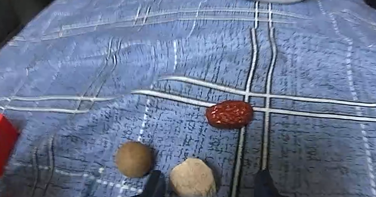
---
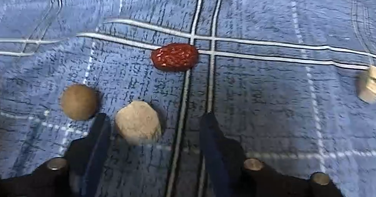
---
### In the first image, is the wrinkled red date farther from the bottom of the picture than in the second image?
no

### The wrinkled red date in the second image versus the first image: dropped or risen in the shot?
risen

